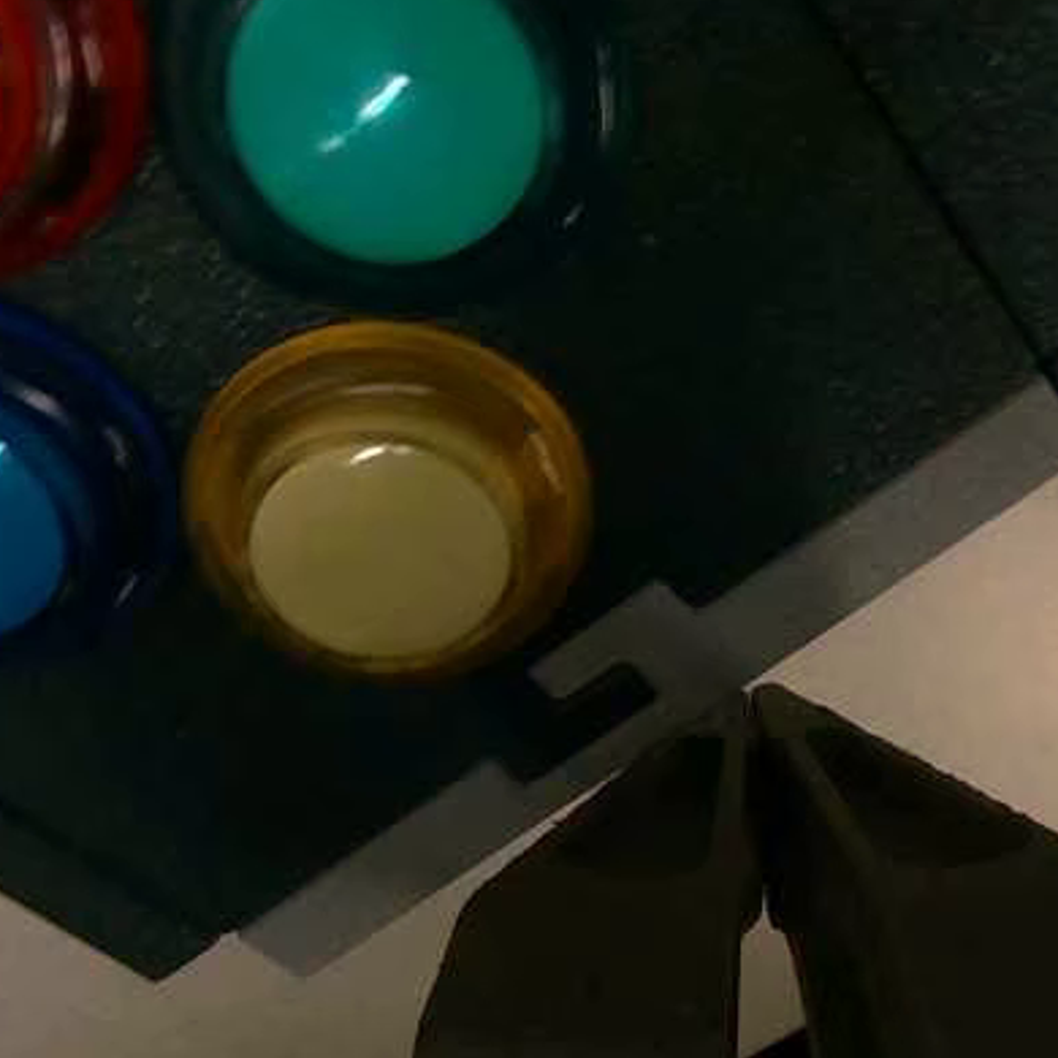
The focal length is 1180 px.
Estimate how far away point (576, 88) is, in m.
0.08
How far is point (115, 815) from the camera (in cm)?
11.5
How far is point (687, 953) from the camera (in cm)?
7.8
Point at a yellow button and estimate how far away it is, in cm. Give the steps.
Pixel: (383, 451)
Endpoints: (185, 499), (587, 499)
Size in pixels = 587 - 185 = 402 px
Real size ≈ 3.2 cm
Depth = focal length × real size / size in pixels = 1180 × 3.2 / 402 = 9.4 cm
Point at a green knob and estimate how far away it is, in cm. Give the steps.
Pixel: (392, 99)
Endpoints: (259, 186), (514, 16)
Size in pixels = √((514 - 259)² + (186 - 16)²) = 306 px
Real size ≈ 2.0 cm
Depth = focal length × real size / size in pixels = 1180 × 2.0 / 306 = 7.7 cm
